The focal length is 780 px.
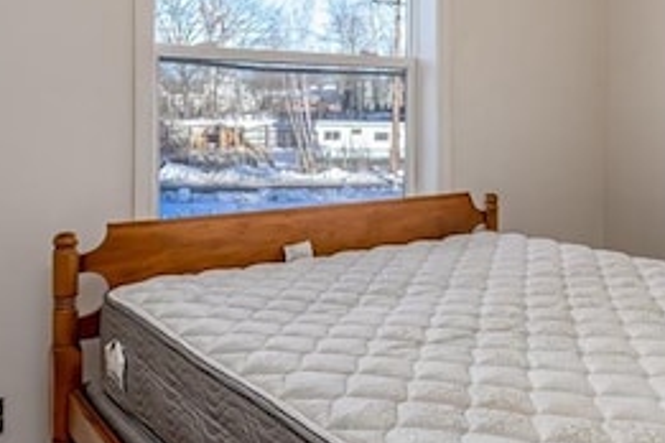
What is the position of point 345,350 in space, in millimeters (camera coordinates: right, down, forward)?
(37, 250, 1632)

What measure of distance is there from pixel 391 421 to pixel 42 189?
160 cm

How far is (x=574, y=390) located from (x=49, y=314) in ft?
5.61

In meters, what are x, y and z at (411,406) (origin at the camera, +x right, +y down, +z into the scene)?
(0.13, 0.29, 1.30)

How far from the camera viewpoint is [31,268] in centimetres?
253

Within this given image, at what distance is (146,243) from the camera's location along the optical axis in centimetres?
243

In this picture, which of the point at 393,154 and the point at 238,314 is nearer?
the point at 238,314

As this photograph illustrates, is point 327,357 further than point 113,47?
No

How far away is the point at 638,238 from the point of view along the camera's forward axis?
3.40m

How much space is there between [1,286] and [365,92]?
4.48 ft

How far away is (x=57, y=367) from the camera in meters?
2.37

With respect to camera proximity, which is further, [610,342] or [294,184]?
[294,184]

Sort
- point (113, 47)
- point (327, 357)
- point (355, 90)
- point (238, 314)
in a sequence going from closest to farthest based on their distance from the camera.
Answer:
point (327, 357)
point (238, 314)
point (113, 47)
point (355, 90)

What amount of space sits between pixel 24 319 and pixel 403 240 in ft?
3.81

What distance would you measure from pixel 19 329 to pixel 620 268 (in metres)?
1.73

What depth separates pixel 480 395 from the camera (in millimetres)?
1328

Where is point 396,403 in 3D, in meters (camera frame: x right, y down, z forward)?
(0.11, 0.29, 1.32)

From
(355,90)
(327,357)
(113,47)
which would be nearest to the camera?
(327,357)

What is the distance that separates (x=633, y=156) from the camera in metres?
3.38

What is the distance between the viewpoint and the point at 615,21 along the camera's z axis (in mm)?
3422

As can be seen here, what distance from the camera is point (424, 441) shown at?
116 cm

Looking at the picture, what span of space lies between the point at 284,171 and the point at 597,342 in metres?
1.60

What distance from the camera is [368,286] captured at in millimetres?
2194
